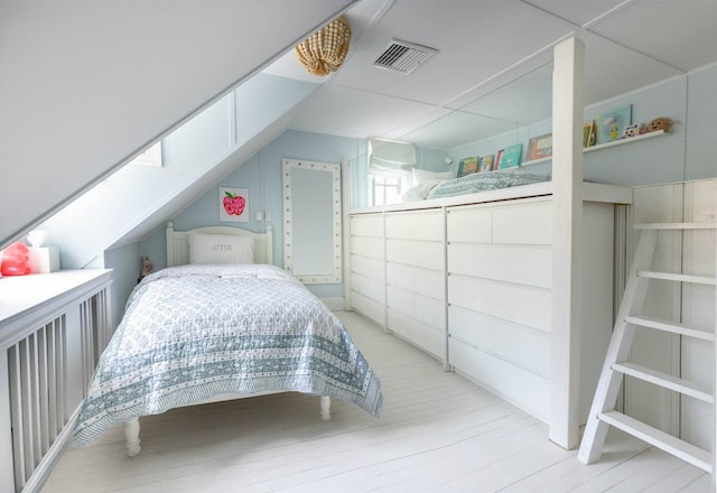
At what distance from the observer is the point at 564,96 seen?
141 cm

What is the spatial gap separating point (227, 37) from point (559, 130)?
4.56 ft

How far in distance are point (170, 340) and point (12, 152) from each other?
993 mm

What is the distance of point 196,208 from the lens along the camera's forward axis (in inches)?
127

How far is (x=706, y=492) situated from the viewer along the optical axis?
47.3 inches

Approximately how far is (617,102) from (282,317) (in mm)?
3176

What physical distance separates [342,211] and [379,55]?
1.99 meters

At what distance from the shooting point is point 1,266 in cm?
157

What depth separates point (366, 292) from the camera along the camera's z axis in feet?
11.5

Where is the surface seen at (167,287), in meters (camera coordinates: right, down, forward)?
(-1.11, 0.24, 1.84)

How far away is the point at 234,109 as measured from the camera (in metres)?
2.28

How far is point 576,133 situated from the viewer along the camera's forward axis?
1386 millimetres

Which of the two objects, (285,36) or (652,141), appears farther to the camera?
(652,141)

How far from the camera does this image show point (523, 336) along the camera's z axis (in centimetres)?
168

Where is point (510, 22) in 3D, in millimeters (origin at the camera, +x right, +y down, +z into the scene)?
(851, -1253, 1783)

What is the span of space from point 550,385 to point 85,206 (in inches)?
107

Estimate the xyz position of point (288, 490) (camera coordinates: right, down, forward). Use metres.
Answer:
(-0.26, 0.92, 1.20)

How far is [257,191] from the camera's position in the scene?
3492 mm

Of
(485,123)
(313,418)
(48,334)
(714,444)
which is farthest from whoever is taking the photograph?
(485,123)

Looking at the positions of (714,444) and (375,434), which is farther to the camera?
(375,434)

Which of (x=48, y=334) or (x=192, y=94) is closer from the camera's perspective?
(x=192, y=94)

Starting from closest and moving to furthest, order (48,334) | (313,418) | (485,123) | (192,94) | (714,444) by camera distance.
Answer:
(192,94) < (714,444) < (48,334) < (313,418) < (485,123)

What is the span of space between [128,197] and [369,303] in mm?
2328
